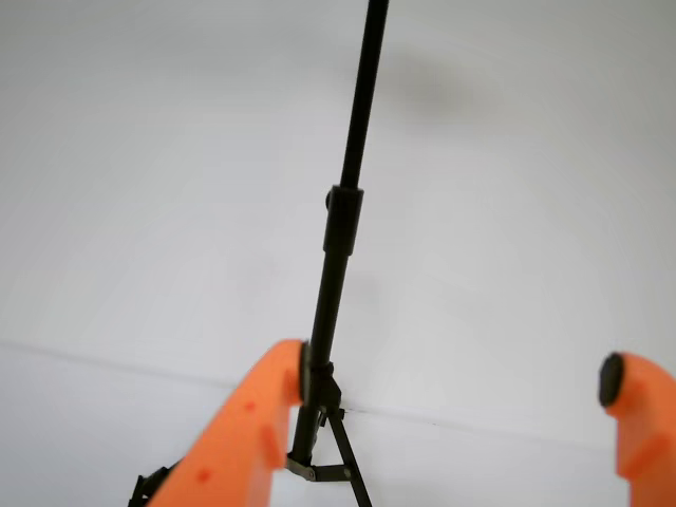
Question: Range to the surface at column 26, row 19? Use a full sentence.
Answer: Measured from the camera, the surface at column 26, row 19 is 0.308 metres away.

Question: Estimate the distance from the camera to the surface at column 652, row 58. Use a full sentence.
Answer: In camera coordinates, the surface at column 652, row 58 has a depth of 0.300 metres.

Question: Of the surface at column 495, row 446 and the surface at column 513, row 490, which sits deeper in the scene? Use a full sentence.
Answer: Comparing the surface at column 495, row 446 with the surface at column 513, row 490, the object at greater depth is the surface at column 495, row 446.

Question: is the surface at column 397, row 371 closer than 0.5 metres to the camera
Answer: yes

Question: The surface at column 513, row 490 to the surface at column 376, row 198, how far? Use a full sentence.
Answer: The distance from the surface at column 513, row 490 to the surface at column 376, row 198 is 0.274 metres.

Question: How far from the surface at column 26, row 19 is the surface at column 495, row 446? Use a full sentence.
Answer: The segment joining the surface at column 495, row 446 and the surface at column 26, row 19 has a length of 0.582 metres.

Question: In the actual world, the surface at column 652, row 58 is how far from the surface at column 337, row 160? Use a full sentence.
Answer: The vector from the surface at column 652, row 58 to the surface at column 337, row 160 has a length of 0.281 metres.

